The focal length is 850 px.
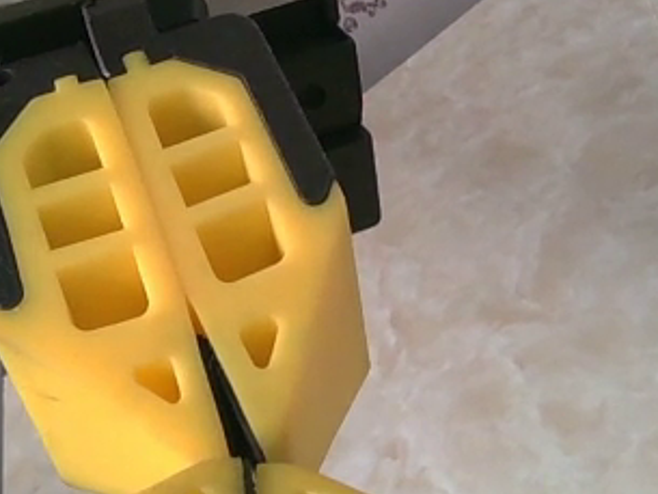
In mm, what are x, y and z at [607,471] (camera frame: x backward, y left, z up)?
(-379, -117, -95)

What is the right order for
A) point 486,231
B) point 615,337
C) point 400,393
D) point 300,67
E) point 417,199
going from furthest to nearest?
point 417,199 → point 486,231 → point 400,393 → point 615,337 → point 300,67

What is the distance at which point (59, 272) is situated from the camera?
0.11m

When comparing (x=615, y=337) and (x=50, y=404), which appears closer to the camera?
(x=50, y=404)

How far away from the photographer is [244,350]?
10.4cm

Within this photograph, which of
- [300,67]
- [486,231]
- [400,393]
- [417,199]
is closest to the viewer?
[300,67]

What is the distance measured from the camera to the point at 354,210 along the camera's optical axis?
184 millimetres

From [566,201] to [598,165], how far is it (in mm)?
31

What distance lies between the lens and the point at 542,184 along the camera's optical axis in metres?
0.54

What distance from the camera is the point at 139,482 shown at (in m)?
0.11

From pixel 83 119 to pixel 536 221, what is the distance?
0.42 metres

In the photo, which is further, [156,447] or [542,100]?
[542,100]

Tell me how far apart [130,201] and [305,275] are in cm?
2.6

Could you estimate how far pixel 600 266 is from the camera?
46.4 centimetres

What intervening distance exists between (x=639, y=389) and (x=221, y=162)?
1.071 ft

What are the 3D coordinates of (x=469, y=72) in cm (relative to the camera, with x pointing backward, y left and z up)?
(-68.7, -11.2, 14.1)

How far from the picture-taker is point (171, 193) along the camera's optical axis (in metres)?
0.12

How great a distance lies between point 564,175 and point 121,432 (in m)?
0.47

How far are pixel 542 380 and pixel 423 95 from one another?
0.33 meters

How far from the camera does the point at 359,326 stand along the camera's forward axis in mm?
123

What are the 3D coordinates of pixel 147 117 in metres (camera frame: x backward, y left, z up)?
(-0.123, 0.027, 0.019)

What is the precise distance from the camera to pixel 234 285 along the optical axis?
0.357 ft

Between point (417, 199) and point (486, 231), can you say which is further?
point (417, 199)
